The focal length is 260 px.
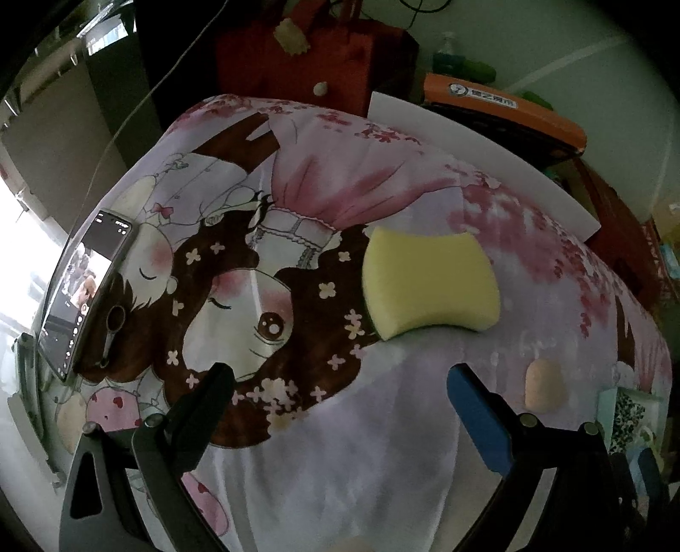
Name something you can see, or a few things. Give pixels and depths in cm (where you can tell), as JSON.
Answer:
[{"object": "yellow sponge", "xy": [429, 282], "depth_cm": 16.1}, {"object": "phone", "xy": [80, 288]}, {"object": "cartoon-print cloth", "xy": [340, 445], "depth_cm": 14.2}]

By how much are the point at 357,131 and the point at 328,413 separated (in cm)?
30.1

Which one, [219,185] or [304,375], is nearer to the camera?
[304,375]

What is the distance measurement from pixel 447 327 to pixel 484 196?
0.584ft

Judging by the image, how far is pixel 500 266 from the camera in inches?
8.46

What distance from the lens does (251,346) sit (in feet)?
0.53

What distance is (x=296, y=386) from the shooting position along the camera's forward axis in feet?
0.51

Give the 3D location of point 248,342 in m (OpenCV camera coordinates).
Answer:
(-0.059, 0.033, 0.163)

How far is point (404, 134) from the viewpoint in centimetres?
29.0

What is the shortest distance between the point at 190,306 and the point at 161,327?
2.9 cm

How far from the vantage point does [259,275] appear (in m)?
0.18

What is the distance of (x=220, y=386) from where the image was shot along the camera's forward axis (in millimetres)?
94

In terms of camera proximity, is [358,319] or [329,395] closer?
[329,395]

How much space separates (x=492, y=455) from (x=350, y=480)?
0.10 meters

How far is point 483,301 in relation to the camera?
0.16 m

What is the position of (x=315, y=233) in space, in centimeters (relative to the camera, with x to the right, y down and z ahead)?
(-1.9, -4.6, 20.3)

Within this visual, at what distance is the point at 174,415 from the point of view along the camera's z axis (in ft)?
0.22

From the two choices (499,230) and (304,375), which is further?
(499,230)
